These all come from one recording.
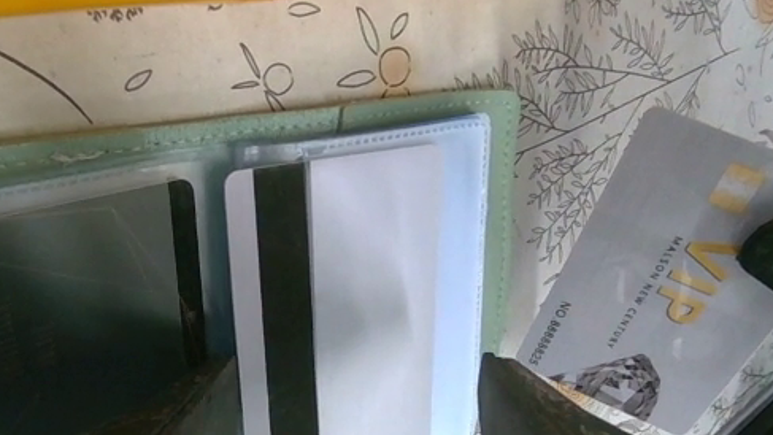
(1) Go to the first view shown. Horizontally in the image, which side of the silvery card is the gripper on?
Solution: Left
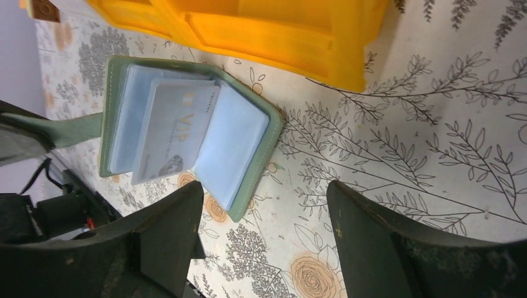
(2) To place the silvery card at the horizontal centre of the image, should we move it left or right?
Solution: Right
